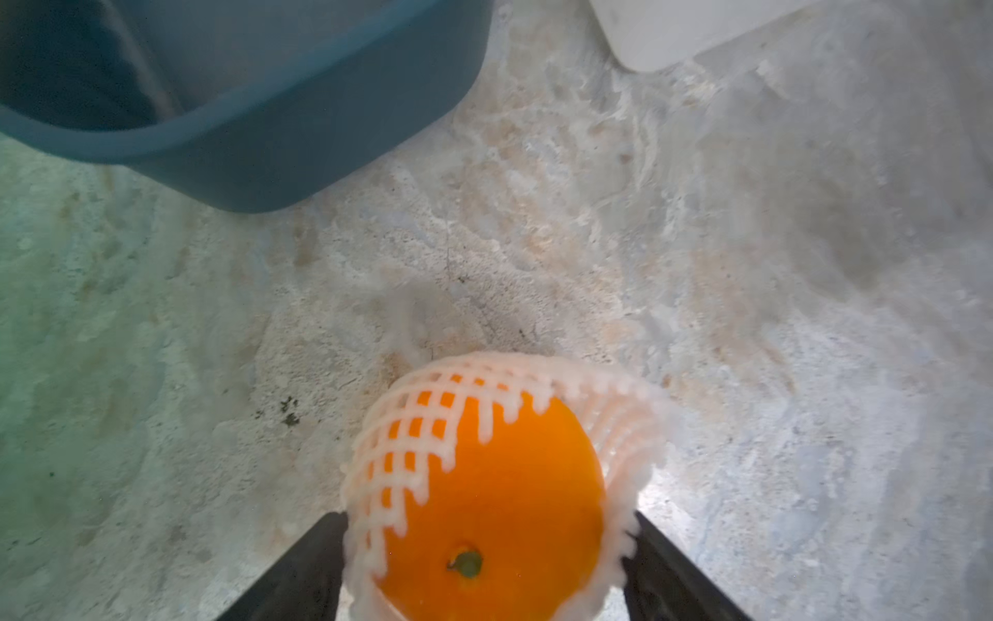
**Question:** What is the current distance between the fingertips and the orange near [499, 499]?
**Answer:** Approximately 1.5 centimetres

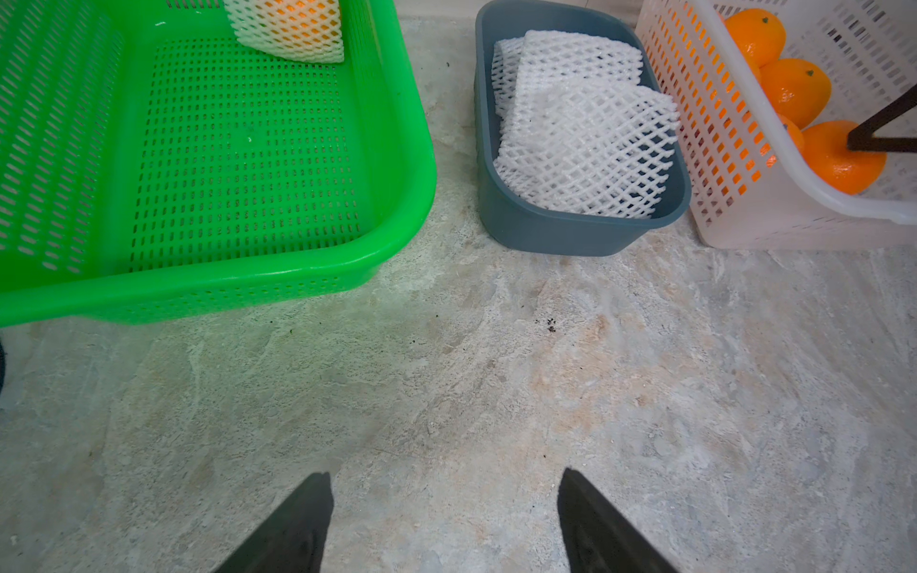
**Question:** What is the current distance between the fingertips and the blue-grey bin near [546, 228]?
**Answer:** Approximately 18.9 centimetres

